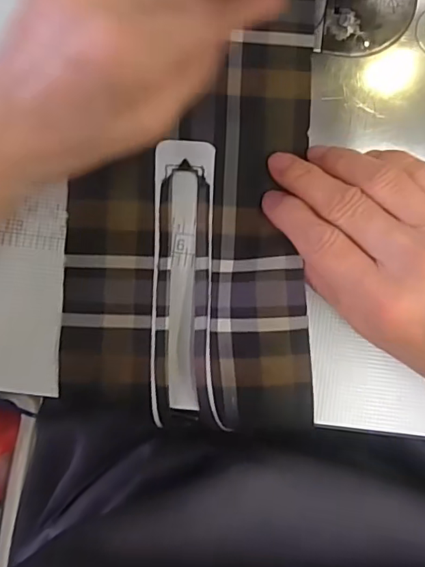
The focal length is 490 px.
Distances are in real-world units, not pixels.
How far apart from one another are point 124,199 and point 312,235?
91 mm

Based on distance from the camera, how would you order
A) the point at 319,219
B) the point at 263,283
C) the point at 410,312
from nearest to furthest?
the point at 410,312 < the point at 319,219 < the point at 263,283

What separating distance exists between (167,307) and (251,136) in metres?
0.09

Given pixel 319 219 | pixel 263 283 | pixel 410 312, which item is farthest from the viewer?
pixel 263 283

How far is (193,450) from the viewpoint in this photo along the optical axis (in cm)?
36.8

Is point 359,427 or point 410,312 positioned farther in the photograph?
point 359,427

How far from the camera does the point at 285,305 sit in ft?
0.72

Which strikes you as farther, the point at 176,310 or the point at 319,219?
the point at 176,310

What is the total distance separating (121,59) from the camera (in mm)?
157

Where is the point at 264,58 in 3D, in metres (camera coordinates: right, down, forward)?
(0.025, -0.109, 0.223)

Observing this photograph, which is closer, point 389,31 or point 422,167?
point 422,167

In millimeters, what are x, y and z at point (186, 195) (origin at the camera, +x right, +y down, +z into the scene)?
(-12, -42, 233)

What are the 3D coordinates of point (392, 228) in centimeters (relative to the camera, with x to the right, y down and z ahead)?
(7.0, -2.1, 18.6)

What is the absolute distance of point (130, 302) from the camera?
0.770 ft

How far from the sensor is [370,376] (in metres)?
0.23

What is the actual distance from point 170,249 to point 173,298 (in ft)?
0.08

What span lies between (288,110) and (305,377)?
0.409 feet

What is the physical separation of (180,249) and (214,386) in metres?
0.06

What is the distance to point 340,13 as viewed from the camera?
8.65 inches

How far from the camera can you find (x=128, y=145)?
192mm

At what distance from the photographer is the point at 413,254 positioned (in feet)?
0.58

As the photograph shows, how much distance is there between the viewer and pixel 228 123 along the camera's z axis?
22.6cm

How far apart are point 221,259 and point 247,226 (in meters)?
0.02
